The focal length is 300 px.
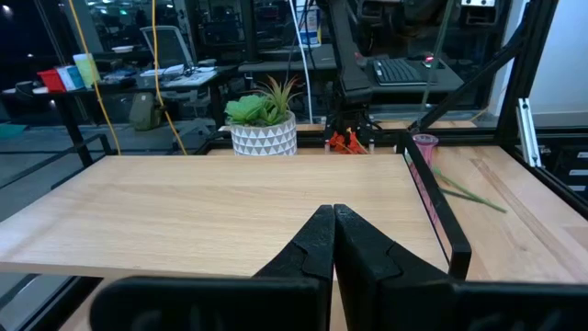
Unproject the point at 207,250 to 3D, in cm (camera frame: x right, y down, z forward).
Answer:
(-7.2, 6.6, 23.7)

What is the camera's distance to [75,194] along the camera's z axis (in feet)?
1.07

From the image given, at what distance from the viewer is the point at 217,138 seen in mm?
821

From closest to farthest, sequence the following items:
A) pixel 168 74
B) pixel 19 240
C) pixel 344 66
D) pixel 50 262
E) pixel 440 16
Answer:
1. pixel 50 262
2. pixel 19 240
3. pixel 440 16
4. pixel 344 66
5. pixel 168 74

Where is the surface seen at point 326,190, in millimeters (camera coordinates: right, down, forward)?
(31, 23, 305)

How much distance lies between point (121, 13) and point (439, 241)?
4.09m

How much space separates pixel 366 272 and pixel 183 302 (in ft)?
0.14

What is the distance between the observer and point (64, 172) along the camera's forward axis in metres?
2.55

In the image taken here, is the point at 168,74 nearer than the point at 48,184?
Yes

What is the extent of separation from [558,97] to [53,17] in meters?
4.88

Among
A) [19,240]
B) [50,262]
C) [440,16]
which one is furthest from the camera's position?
[440,16]

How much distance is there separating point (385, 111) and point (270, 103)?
55.3cm

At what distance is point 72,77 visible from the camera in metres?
1.91

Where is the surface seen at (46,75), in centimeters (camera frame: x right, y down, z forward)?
(-161.0, -59.5, 188.9)

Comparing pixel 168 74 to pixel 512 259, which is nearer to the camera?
pixel 512 259

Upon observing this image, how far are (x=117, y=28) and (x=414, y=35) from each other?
3899 mm

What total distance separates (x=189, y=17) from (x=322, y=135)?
9.238 feet

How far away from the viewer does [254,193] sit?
1.012ft

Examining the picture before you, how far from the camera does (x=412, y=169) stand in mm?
305

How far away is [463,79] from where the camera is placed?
3.308ft

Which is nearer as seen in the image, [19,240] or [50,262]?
[50,262]

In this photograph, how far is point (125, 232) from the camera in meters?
0.26

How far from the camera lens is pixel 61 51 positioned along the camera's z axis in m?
3.17
